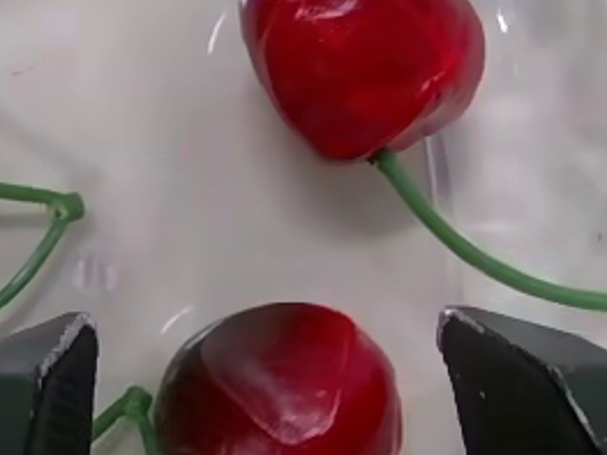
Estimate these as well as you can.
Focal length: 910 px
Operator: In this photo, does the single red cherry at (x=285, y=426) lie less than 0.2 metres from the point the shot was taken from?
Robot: Yes.
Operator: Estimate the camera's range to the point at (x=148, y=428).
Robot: 0.122 metres.
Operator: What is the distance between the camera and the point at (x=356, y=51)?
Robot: 0.104 metres.
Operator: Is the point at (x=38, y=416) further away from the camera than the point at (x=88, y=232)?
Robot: No.
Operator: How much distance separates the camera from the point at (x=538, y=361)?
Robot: 0.086 metres.
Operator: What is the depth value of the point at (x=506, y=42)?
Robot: 0.133 metres.
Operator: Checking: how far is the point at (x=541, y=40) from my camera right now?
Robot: 0.132 metres.
